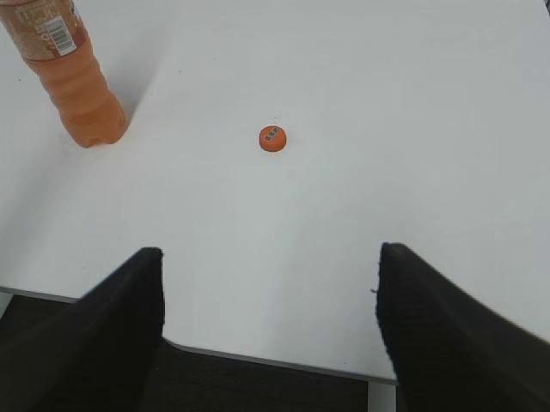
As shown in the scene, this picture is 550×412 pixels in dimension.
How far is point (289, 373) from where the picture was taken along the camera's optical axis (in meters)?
0.339

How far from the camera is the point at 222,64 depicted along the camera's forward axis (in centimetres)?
53.8

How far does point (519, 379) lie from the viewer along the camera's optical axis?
0.201ft

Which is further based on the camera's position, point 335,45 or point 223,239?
point 335,45

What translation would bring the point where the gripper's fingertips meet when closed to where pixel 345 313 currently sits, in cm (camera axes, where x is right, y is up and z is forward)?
(5.7, -7.7, 22.8)

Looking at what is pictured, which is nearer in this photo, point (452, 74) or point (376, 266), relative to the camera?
point (376, 266)

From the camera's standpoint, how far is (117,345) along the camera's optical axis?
8.9cm

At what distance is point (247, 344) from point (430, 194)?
0.734ft

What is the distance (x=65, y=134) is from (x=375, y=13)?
0.431 metres

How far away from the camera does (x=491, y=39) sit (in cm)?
54.6

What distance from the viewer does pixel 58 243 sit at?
39.6 centimetres

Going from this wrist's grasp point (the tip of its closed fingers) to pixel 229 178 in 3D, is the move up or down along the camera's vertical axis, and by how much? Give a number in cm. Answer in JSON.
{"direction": "up", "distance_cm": 3.8}

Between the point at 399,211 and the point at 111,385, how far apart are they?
352 millimetres

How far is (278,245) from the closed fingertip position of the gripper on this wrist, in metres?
0.266

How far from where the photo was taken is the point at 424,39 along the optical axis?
551 mm

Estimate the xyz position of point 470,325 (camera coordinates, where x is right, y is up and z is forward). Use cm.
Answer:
(3.6, -2.5, 7.8)

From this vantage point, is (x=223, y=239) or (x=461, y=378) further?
(x=223, y=239)

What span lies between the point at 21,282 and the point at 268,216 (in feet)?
0.743

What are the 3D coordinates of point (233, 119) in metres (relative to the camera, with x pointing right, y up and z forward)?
(-0.050, 0.081, 0.482)

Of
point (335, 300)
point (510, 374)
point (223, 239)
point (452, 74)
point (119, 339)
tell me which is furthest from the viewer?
point (452, 74)

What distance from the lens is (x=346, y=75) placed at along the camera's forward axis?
518 mm

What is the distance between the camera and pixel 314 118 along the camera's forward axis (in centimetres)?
47.8

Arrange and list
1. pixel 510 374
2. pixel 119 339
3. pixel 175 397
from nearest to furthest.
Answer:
1. pixel 510 374
2. pixel 119 339
3. pixel 175 397

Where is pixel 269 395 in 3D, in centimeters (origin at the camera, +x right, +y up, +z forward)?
(-1.9, -49.3, 101.9)

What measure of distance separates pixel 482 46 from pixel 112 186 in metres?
0.476

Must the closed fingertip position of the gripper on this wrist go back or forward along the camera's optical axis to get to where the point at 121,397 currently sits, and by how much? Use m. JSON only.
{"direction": "back", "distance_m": 0.031}

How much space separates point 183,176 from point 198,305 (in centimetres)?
14.2
